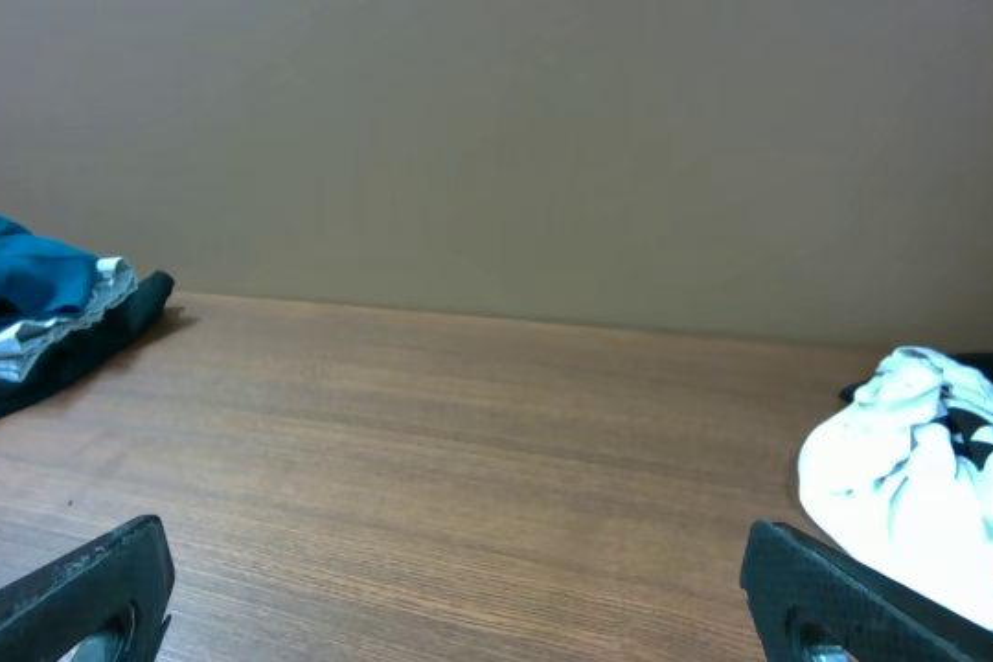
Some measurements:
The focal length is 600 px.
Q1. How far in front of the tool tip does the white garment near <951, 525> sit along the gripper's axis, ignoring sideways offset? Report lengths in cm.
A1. The white garment near <951, 525> is 19.4 cm ahead.

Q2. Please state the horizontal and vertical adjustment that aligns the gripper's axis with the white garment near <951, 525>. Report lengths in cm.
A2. The gripper should go 27.7 cm to the right and 17.3 cm down.

